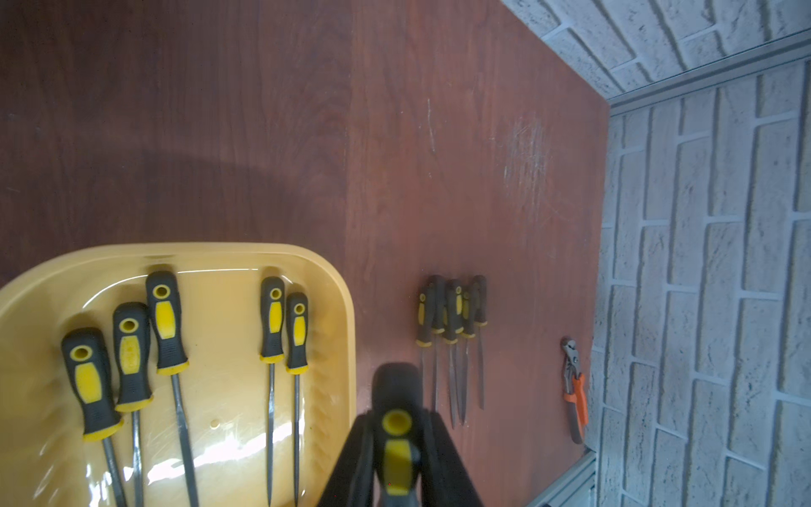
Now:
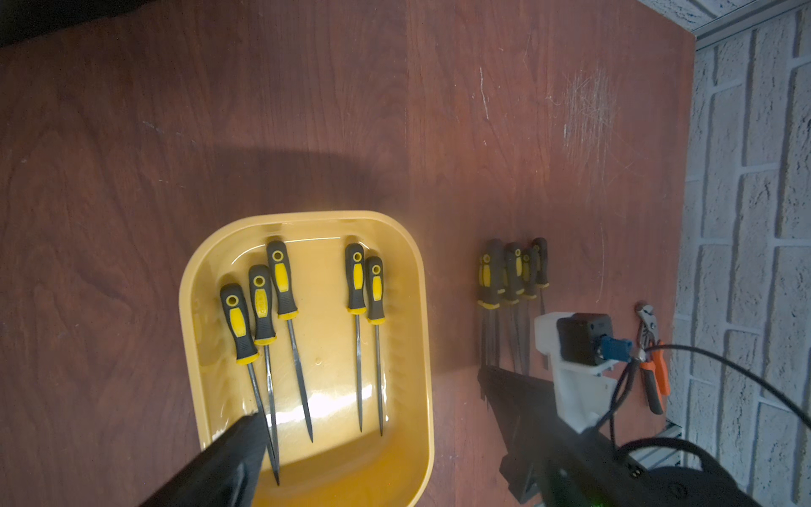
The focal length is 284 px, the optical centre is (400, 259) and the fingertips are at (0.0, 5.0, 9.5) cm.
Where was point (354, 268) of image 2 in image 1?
[270, 307]
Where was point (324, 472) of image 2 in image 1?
out of view
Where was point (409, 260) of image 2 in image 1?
[338, 302]
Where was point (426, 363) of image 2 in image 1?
[351, 419]
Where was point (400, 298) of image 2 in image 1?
[326, 343]
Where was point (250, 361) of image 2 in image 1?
[108, 434]
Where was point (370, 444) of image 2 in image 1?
out of view
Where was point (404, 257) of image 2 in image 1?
[332, 297]
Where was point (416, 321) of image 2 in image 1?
[342, 370]
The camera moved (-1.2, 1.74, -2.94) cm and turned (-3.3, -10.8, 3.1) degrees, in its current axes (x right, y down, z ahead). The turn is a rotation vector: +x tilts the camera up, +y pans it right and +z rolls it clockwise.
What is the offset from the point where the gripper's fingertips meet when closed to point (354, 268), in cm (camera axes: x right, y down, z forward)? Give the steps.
Same point in image 1: (270, 307)
Lens distortion: small, but non-square pixels can throw off triangulation
Estimated depth ≈ 25.9 cm
Right of the camera = (x − centre x) × depth / focal length = (354 − 400) × 25.9 / 284 = -4.2 cm
Down from the camera = (y − centre y) × depth / focal length = (268 − 259) × 25.9 / 284 = 0.8 cm
From the fingertips = (right, down, depth) − fingertips = (-4.2, 0.8, 25.9) − (0.0, 5.0, 9.5) = (-4.2, -4.2, 16.4) cm
Would closing now pinch that exact spot? no
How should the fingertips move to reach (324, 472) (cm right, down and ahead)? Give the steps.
Same point in image 1: out of view, so can't triangulate
Estimated depth ≈ 26.8 cm
Right of the camera ≈ -7.2 cm
Down from the camera ≈ 18.9 cm
From the fingertips = (right, down, depth) − fingertips = (-7.2, 18.9, 26.8) − (0.0, 5.0, 9.5) = (-7.2, 13.9, 17.3) cm
Would closing now pinch that exact spot? no
